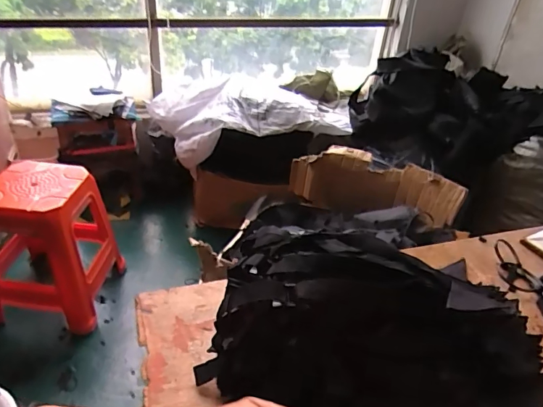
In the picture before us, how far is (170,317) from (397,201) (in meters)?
0.87

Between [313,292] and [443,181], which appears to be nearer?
[313,292]

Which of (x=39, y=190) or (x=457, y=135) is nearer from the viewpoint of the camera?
(x=39, y=190)

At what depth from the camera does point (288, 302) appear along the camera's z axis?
0.47 m

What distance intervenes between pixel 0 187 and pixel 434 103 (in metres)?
1.44

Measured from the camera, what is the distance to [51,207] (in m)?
1.17

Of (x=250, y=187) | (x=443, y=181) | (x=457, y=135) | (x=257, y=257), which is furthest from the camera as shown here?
(x=250, y=187)

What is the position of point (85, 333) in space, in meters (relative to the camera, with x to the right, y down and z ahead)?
(-0.609, 0.425, 1.392)

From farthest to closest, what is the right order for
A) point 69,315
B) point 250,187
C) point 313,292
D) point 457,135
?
point 250,187 > point 457,135 > point 69,315 > point 313,292

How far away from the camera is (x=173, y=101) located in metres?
1.83

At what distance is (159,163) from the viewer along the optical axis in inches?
77.11

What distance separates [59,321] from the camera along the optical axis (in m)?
1.38

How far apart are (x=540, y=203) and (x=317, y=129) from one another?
801 millimetres

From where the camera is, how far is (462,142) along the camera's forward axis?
1501mm

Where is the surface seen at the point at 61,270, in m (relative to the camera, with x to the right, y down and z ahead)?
(-0.633, 0.202, 1.279)

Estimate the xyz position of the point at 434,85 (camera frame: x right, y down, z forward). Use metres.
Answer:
(0.581, -0.423, 1.572)

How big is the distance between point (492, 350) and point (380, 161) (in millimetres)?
1110

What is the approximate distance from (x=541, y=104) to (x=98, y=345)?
5.451 feet

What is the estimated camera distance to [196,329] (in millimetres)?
607

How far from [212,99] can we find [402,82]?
27.89 inches

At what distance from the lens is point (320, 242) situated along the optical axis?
0.58 m

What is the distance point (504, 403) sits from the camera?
0.47 m

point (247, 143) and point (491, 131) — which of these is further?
point (247, 143)
